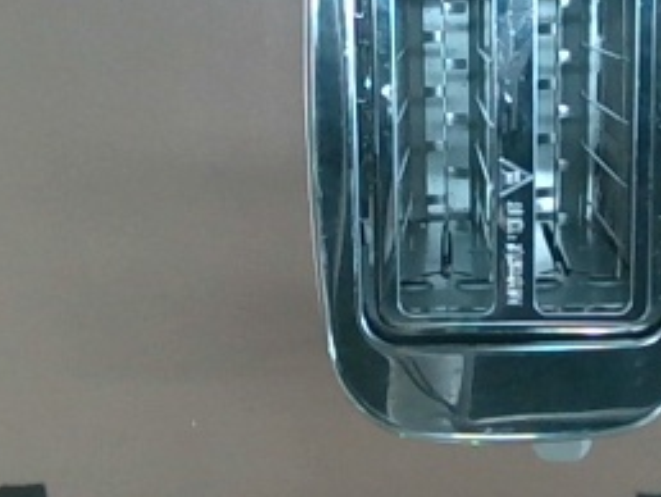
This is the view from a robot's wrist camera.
Question: How far do you reckon the surface at (500,390) is from the toaster located at (513,139)? (Unit: centimetres) Answer in JSON.
Answer: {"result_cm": 9.8}

Question: How much is the distance from the surface at (500,170) to the surface at (16,114)? (Unit: centimetres) Answer in JSON.
Answer: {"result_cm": 31.6}

Question: As seen in the photo, which lies farther from the camera: the toaster located at (513,139) or the surface at (16,114)? Answer in JSON.
Answer: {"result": "surface at (16,114)"}

Question: which one closer to camera, the surface at (500,170) or the surface at (142,431)? Answer in JSON.
Answer: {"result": "surface at (500,170)"}

Question: quick q: the surface at (188,24) under 110 cm from the cam? Answer in JSON.
Answer: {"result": true}

Question: How far back from the lens is the surface at (206,75)? (Unit: centimetres) Answer in JSON.
Answer: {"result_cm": 55.2}

